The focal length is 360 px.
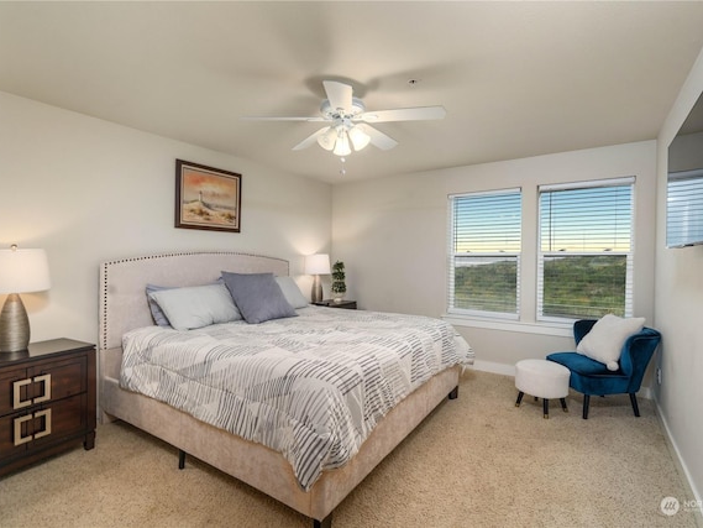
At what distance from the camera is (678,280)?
94.1 inches

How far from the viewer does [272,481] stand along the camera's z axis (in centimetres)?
182

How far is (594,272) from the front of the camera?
146 inches

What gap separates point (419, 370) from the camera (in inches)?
101

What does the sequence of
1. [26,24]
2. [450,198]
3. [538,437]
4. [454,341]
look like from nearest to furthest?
[26,24]
[538,437]
[454,341]
[450,198]

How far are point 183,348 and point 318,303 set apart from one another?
8.39 feet

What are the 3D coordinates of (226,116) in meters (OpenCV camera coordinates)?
(-1.01, -1.19, 2.91)

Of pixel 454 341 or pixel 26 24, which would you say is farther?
pixel 454 341

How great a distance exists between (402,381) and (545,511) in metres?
0.99

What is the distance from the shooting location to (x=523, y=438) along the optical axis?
2.64 metres

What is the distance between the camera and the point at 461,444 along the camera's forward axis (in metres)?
2.56

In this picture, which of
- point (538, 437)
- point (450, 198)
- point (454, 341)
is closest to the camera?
point (538, 437)

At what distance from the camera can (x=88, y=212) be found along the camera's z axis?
115 inches

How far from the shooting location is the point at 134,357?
2.66 meters

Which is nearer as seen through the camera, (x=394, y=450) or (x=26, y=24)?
(x=26, y=24)

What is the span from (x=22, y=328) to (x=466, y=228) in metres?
4.25

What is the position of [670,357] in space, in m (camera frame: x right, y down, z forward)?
(2.37, 0.70, 2.62)

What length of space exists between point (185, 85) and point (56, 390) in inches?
85.7

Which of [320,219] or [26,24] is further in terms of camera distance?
[320,219]

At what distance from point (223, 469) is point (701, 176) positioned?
2.82 metres

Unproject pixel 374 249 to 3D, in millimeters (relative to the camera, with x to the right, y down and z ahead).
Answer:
(337, -211, 5073)

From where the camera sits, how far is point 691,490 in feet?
6.23

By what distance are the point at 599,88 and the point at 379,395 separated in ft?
8.03
